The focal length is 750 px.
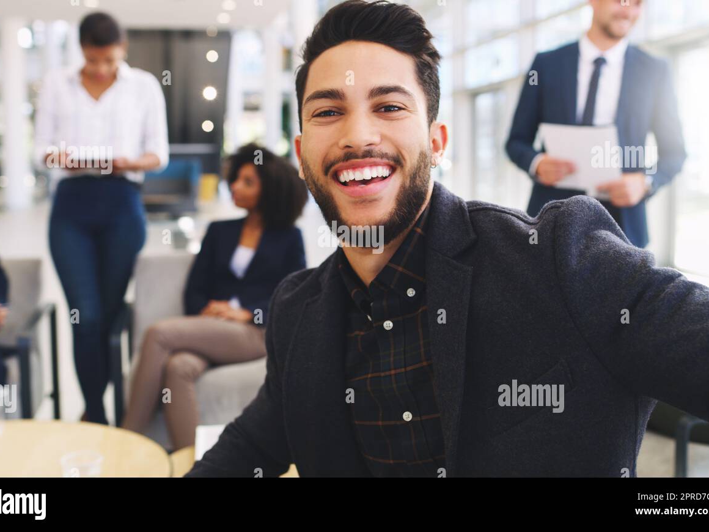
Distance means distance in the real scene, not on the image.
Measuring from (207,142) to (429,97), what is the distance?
580 inches

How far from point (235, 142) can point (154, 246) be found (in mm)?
11129

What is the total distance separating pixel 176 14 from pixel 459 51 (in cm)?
461

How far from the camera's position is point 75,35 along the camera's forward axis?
49.1ft

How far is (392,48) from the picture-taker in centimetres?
108

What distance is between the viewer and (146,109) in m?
3.32

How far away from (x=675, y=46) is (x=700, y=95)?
497 millimetres

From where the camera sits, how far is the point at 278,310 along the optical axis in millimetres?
1262

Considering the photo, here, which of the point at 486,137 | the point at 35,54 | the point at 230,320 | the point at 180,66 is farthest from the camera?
the point at 35,54

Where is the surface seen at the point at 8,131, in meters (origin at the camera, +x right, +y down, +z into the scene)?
(-6.45, -2.51, 13.95)

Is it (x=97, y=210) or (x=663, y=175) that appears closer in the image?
(x=663, y=175)

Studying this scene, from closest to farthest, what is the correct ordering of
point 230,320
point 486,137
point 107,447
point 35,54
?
point 107,447 → point 230,320 → point 486,137 → point 35,54

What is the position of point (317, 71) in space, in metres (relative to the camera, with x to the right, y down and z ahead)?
(-0.05, -0.28, 1.09)

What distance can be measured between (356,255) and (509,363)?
30cm

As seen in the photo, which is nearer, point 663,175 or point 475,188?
point 663,175

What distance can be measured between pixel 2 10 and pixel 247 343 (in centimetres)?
1138

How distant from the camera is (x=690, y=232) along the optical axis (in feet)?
22.5

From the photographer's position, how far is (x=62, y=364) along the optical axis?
457 cm

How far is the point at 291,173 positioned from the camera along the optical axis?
3286 millimetres

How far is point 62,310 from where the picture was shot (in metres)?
6.13

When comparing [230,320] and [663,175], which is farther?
[230,320]

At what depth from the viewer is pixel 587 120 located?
244 centimetres

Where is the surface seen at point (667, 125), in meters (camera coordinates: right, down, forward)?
(1.02, -0.46, 2.44)
